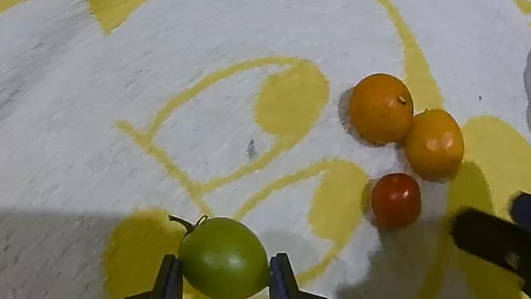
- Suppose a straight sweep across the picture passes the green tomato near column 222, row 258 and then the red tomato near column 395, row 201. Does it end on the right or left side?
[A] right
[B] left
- A
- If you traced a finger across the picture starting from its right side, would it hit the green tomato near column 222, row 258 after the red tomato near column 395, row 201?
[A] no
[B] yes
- B
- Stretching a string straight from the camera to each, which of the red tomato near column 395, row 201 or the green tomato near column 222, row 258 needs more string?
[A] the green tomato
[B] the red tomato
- B
